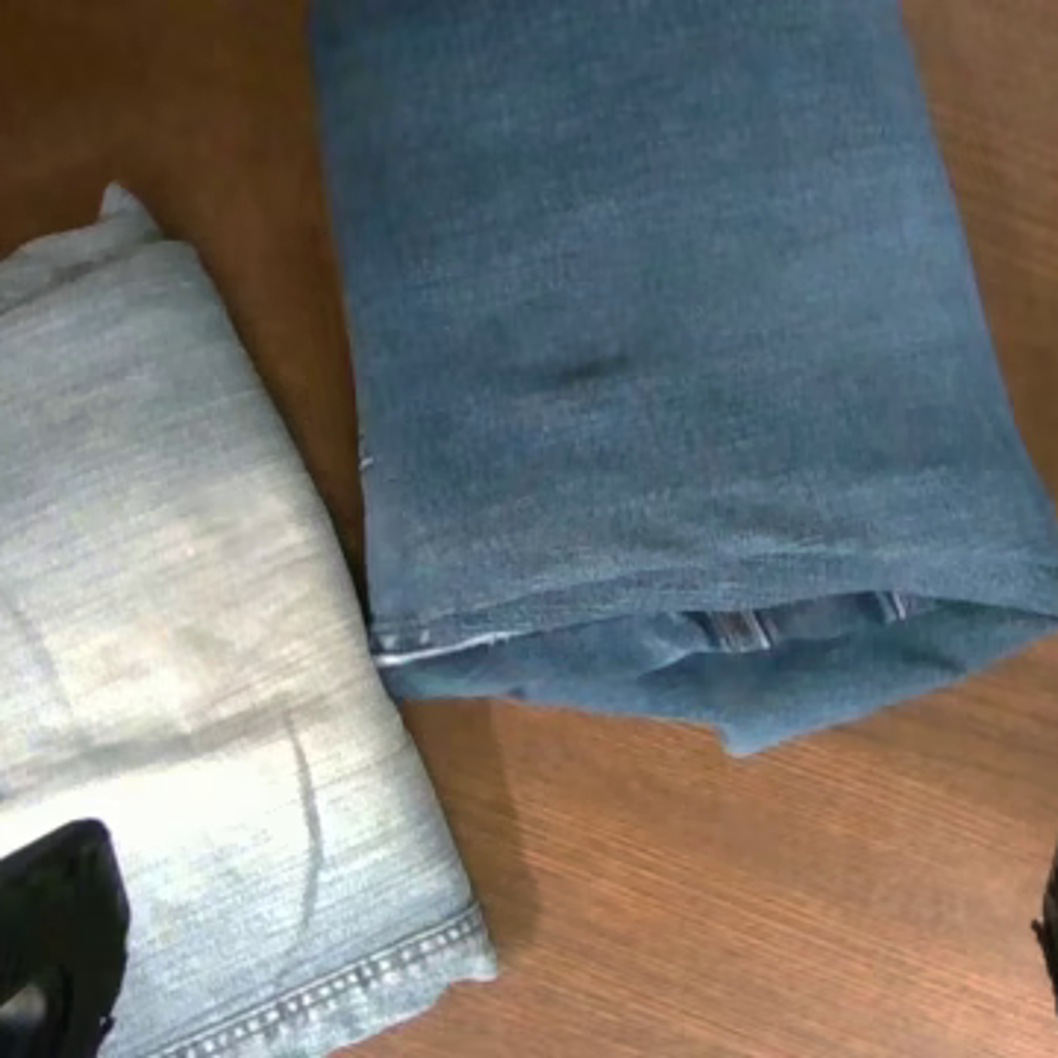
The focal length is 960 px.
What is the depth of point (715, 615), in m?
0.274
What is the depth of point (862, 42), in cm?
29.0
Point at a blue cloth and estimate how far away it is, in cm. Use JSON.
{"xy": [712, 518], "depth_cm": 25.1}
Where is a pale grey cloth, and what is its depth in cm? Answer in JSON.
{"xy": [66, 648], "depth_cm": 26.5}
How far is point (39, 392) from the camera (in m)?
0.270
